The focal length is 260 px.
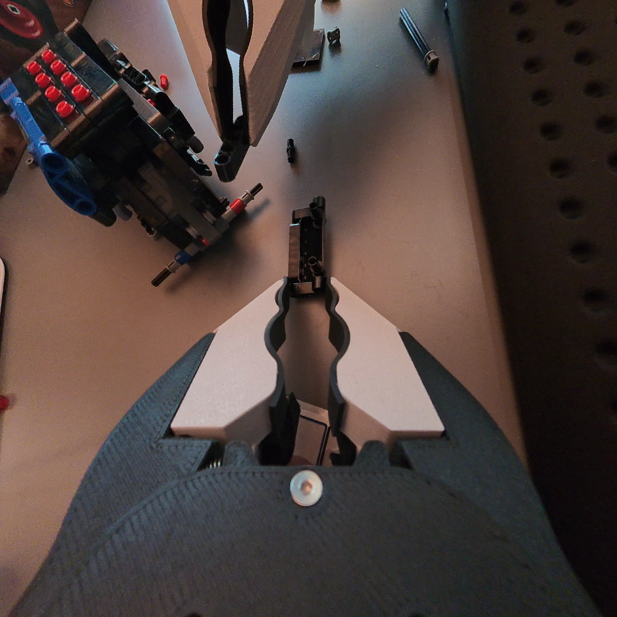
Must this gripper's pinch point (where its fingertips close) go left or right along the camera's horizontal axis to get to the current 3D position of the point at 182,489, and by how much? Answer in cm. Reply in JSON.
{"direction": "left", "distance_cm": 2.4}

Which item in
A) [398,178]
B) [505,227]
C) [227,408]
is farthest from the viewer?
[398,178]

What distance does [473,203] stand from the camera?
0.148 metres

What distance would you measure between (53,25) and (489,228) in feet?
1.405

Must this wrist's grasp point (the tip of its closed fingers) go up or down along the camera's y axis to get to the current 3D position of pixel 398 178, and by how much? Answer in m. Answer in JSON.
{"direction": "up", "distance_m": 0.065}

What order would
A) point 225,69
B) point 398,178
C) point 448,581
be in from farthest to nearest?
point 398,178, point 225,69, point 448,581

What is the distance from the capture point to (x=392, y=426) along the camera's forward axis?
6.4cm

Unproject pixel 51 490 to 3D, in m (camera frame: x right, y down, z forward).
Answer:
(-0.156, 0.110, 0.157)

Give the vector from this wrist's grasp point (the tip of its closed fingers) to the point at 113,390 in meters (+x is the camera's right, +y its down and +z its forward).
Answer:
(-0.124, 0.068, 0.013)

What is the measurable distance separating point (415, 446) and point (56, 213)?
0.299m

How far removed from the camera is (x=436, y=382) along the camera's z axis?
0.246 ft

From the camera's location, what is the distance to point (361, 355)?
0.084m

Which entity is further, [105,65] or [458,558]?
[105,65]

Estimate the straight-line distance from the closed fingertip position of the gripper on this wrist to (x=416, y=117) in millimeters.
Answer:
131

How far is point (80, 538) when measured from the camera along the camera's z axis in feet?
0.151

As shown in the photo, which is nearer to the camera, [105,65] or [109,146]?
[109,146]

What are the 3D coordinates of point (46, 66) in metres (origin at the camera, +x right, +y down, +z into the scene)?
(-0.114, -0.106, 0.113)

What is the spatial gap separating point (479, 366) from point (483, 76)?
164 mm

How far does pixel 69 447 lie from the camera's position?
0.528 ft

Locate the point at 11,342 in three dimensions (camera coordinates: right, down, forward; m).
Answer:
(-0.218, 0.025, 0.190)

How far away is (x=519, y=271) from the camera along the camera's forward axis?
4.83 inches

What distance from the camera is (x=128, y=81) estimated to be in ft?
0.460

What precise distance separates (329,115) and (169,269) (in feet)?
0.500

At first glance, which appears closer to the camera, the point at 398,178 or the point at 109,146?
the point at 109,146

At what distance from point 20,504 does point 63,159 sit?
205 mm

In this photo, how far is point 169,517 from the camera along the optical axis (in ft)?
0.149

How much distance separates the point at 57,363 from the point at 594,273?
1.007 feet
